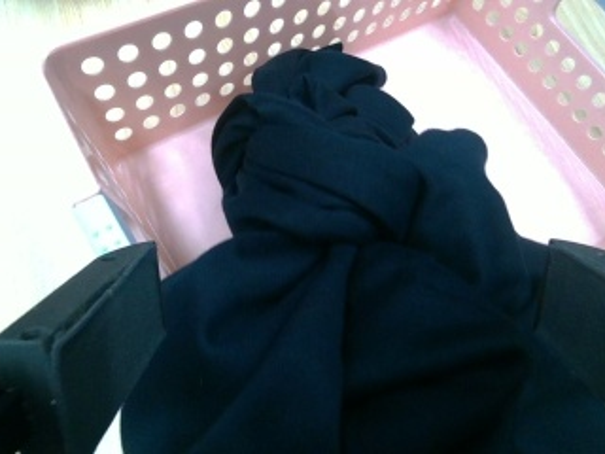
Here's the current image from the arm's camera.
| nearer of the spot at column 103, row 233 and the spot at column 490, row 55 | the spot at column 103, row 233 |
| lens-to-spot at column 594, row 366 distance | 7.5 cm |
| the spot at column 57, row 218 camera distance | 21.3 cm |
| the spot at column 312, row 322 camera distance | 8.9 cm |
